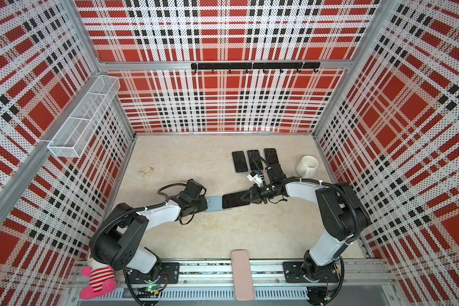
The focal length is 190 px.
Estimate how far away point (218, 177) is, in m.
1.03
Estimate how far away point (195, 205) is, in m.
0.78
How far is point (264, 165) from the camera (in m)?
1.08
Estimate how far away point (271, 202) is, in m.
0.81
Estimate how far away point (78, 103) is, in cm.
75.5
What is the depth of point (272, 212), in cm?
91.3
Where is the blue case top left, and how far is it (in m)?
(239, 162), 1.081 m
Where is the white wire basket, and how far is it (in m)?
(72, 135), 0.708 m
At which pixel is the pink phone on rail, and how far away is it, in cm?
(243, 282), 71.1 cm
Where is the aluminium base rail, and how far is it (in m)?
(200, 281), 0.744 m
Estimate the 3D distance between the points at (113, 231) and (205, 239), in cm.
45.4
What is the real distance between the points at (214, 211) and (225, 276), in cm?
26.4
